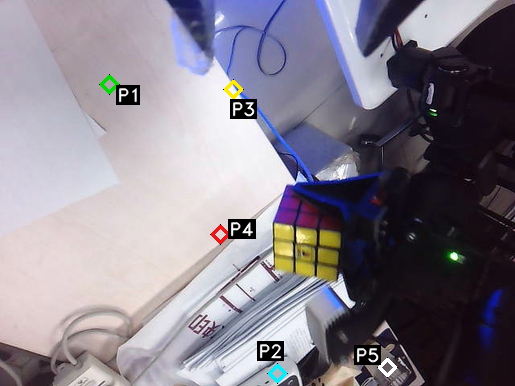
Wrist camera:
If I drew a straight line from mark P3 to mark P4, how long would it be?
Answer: 0.232 m.
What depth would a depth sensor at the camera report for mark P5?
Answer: 1.081 m.
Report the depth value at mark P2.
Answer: 0.685 m.
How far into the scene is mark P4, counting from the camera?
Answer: 0.585 m.
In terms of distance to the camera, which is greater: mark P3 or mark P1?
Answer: Mark P3.
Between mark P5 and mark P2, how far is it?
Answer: 0.557 m.
